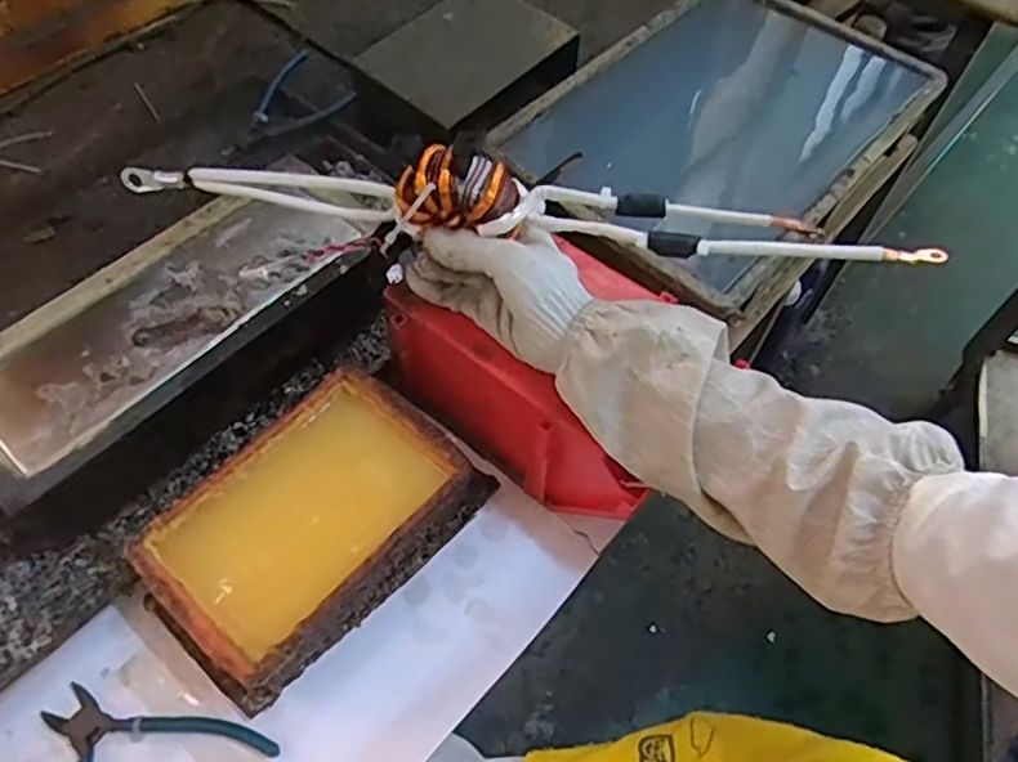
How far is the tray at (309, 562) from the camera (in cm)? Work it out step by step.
Endpoints: (178, 640), (427, 416)
True size: about 23.8 cm
Size in pixels = sqrt((427 - 178)^2 + (640 - 416)^2) = 335 px
Focal length: about 740 px
Depth = focal length * true size / size in pixels = 740 * 23.8 / 335 = 52.6 cm
